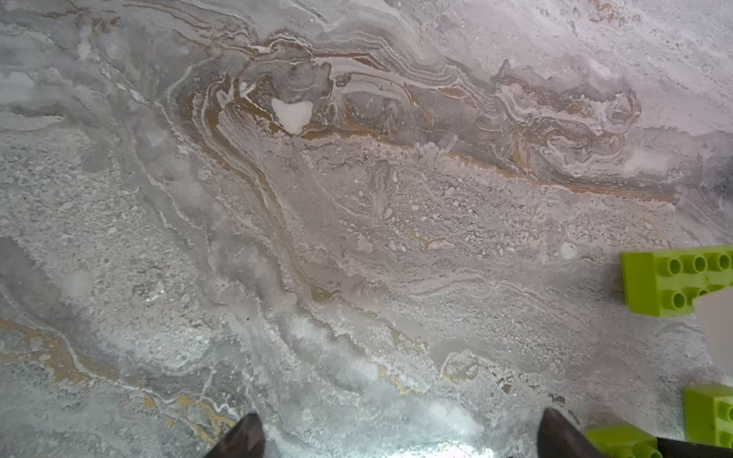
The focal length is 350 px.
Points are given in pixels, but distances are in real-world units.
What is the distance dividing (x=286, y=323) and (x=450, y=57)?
170 mm

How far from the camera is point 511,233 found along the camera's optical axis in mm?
200

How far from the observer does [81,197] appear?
0.181m

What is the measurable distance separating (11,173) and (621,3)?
0.362m

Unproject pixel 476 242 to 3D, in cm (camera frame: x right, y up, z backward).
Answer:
(6.5, -0.7, -19.7)

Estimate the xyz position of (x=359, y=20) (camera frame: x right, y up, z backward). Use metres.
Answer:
(-0.003, 0.112, -0.202)

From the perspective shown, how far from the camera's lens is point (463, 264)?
0.195 metres

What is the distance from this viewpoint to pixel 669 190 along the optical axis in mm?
212

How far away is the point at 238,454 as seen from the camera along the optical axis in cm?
8.5

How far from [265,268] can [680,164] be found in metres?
0.273

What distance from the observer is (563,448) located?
76 millimetres

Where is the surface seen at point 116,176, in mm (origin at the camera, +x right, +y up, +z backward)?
(-120, 24, -183)

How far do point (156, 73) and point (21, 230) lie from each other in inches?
3.61

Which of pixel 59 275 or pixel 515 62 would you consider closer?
pixel 59 275

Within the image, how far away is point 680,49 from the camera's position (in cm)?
22.3

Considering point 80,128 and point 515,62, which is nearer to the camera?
point 80,128

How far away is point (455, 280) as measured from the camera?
19.4 centimetres

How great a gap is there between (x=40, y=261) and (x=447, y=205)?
7.83 inches

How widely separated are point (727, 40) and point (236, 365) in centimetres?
38.3

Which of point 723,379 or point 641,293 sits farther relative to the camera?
point 723,379

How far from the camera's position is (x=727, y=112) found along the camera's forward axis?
222mm
